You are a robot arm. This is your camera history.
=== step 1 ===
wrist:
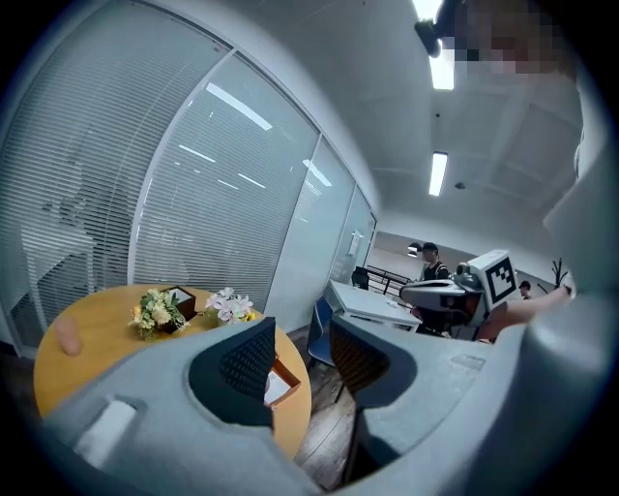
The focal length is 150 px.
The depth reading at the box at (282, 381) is 1.2 feet.
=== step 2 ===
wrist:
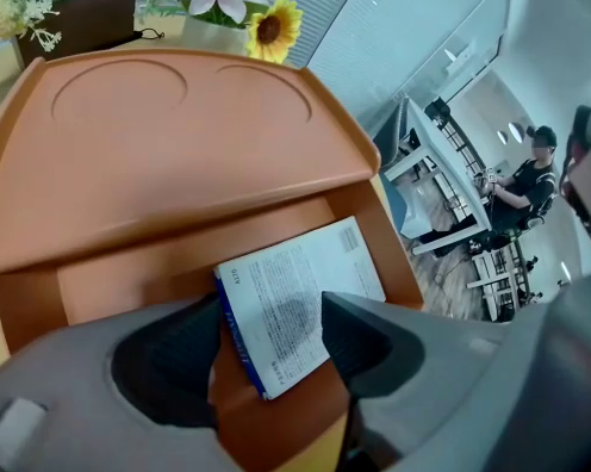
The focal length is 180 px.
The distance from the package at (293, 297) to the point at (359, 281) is 0.2 feet.
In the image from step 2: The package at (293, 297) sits 0.4 feet from the camera.
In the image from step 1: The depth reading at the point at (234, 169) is 2.8 feet.
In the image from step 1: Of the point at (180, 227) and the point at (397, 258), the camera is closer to the point at (180, 227).
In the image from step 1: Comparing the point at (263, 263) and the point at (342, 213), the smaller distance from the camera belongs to the point at (263, 263).
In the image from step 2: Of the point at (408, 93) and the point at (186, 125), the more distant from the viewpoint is the point at (408, 93).
